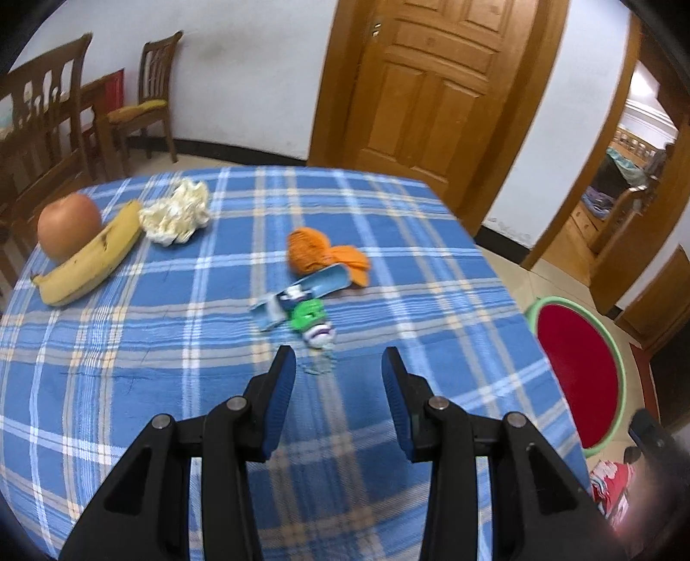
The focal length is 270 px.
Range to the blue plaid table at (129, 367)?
12.5 centimeters
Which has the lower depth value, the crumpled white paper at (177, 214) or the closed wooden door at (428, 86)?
the crumpled white paper
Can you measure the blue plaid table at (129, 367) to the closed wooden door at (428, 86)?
150.9 centimeters
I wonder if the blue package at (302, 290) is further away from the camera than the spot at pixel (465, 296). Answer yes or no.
no
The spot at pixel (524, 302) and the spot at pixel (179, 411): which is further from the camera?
the spot at pixel (524, 302)
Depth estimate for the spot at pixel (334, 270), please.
18.6 centimeters
